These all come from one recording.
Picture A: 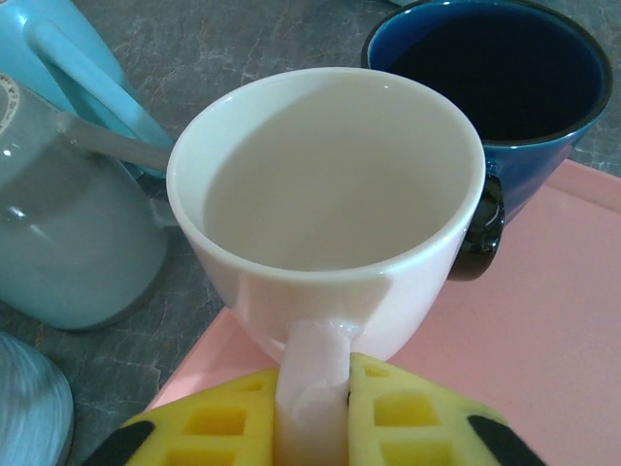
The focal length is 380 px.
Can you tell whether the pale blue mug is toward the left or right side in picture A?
Left.

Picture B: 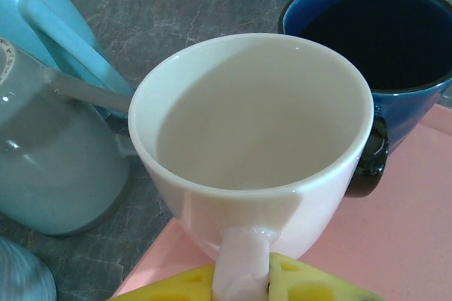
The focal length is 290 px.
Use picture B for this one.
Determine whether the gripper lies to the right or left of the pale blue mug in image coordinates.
Right.

